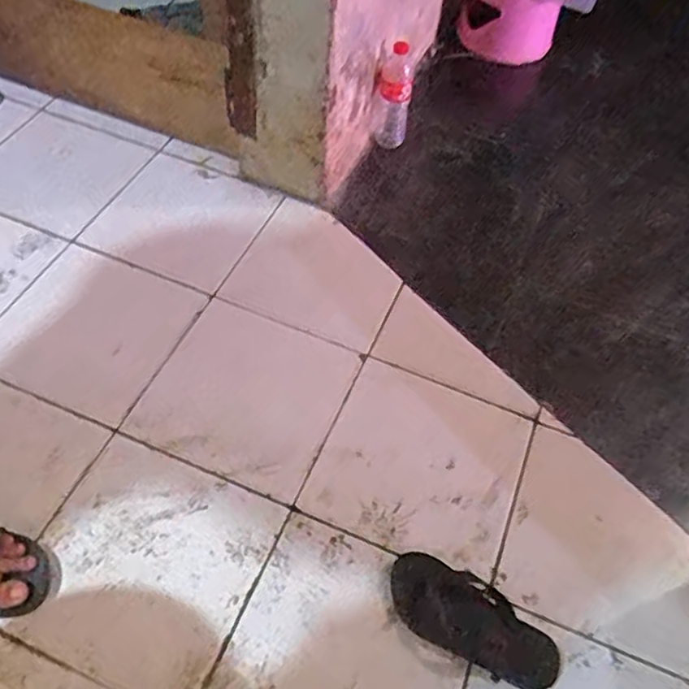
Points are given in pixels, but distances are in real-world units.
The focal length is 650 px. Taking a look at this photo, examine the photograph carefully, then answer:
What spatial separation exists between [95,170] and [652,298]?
46.25 inches

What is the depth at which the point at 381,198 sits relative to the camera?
154.6 centimetres

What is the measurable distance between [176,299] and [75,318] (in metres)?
0.177

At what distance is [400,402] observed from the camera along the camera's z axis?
105.9cm

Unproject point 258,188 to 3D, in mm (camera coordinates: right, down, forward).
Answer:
(-174, -318, 1326)

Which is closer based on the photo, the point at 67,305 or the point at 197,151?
the point at 67,305

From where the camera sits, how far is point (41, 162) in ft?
4.755

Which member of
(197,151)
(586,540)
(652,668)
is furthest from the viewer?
(197,151)

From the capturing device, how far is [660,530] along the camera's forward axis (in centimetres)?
94.3

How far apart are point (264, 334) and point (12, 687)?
24.26 inches

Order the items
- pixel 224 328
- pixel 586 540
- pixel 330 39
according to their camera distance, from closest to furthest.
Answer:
pixel 586 540 < pixel 330 39 < pixel 224 328

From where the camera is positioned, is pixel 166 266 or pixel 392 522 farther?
pixel 166 266

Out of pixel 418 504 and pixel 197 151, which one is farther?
pixel 197 151

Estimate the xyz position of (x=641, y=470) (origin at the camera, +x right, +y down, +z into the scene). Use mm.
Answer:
(489, 207, 1073)

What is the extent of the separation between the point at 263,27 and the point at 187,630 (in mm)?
921

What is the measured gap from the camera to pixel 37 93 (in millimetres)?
1482

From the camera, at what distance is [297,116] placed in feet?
3.961

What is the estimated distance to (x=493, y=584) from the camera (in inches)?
35.01

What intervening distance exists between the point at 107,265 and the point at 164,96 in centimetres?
44.0

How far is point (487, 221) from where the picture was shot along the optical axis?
132.6 cm

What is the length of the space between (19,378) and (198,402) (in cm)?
28.7

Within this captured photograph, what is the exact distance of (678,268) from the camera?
107.7 centimetres

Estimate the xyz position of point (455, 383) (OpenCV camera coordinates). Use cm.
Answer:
(18.4, 6.5, 108.0)
